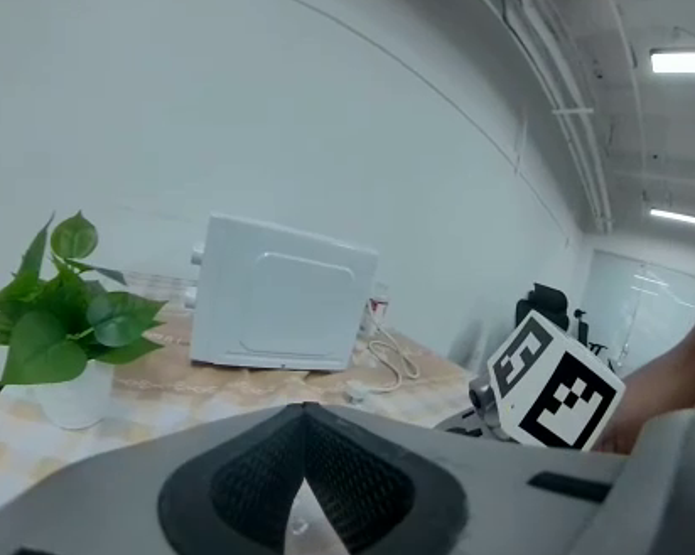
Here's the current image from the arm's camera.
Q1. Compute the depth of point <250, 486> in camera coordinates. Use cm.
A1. 6

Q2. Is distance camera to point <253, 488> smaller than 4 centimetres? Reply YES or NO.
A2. NO

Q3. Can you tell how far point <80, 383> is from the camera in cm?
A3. 14

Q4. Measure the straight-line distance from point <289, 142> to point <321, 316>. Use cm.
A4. 89

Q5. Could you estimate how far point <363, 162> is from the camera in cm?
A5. 123

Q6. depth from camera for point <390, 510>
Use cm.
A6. 6

